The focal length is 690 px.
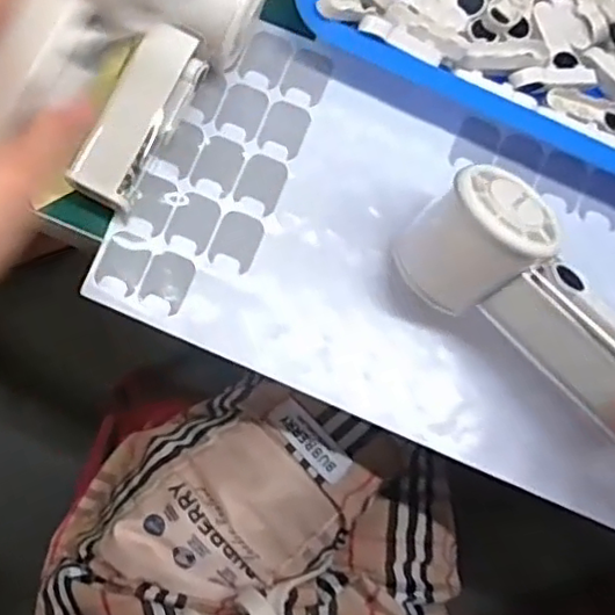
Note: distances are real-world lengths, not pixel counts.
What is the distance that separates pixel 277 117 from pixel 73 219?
0.439 ft

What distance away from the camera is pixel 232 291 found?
0.39 meters

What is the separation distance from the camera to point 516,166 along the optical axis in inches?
17.46

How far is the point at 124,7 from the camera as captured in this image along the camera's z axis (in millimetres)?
233

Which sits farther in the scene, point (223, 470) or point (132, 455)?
point (132, 455)

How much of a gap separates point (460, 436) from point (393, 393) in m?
0.04

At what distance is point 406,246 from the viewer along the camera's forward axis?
14.75 inches

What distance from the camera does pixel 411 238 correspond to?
14.66 inches

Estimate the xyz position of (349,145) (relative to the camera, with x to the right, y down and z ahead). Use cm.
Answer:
(2.0, -9.5, 41.6)

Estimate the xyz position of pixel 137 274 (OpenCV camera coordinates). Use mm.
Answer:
(-97, -19, 375)

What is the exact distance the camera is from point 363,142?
16.52 inches

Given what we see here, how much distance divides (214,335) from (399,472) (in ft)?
0.74

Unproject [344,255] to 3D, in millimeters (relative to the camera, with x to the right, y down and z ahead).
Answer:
(16, -30, 403)

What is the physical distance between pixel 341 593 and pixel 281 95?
34.4 cm

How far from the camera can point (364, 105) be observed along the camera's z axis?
423 mm

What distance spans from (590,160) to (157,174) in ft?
0.78

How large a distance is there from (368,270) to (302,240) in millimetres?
40

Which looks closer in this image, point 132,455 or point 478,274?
point 478,274

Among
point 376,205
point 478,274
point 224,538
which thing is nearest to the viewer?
point 478,274

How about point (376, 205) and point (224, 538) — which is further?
point (224, 538)

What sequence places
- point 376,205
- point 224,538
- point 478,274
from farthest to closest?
1. point 224,538
2. point 376,205
3. point 478,274

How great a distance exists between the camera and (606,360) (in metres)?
0.36

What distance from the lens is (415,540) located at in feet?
1.80
